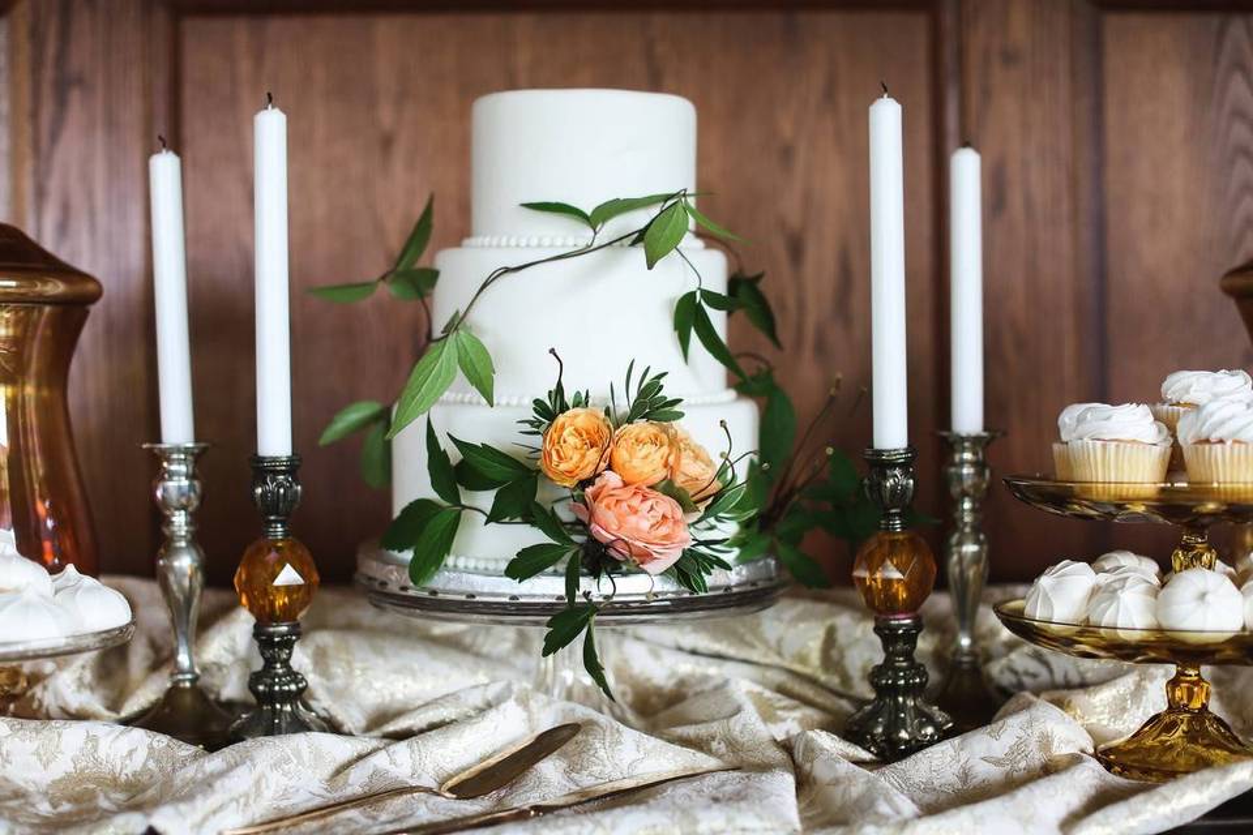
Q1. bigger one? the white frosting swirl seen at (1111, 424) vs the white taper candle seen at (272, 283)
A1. the white taper candle

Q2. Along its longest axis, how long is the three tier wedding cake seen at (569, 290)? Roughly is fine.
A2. 1 foot

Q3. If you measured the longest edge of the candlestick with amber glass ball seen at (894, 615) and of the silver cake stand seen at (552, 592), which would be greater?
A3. the silver cake stand

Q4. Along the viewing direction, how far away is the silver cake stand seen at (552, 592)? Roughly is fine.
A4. 4 feet

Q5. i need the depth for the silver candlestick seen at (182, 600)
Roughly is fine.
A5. 5 feet

